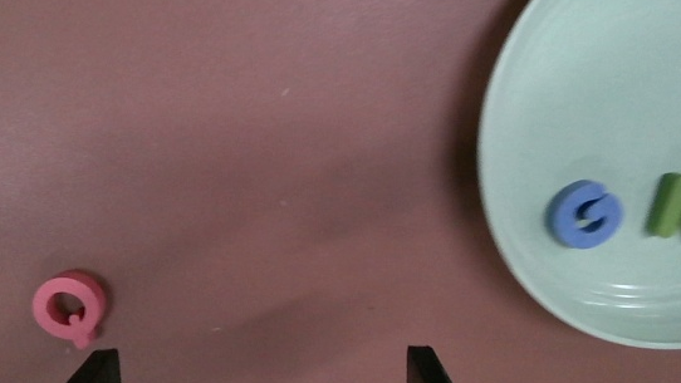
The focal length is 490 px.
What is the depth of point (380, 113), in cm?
22.6
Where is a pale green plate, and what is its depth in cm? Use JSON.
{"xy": [594, 64], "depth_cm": 22.0}
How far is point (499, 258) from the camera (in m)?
0.242
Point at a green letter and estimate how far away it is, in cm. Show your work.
Pixel: (672, 205)
Edges: (670, 173), (670, 236)
Apparent size = 236 − 173 = 63 px
Real size ≈ 3.0 cm
Distance = focal length × real size / apparent size = 490 × 3.0 / 63 = 23.3 cm
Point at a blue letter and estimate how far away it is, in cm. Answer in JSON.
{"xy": [584, 212], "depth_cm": 22.9}
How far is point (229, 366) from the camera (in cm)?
25.2
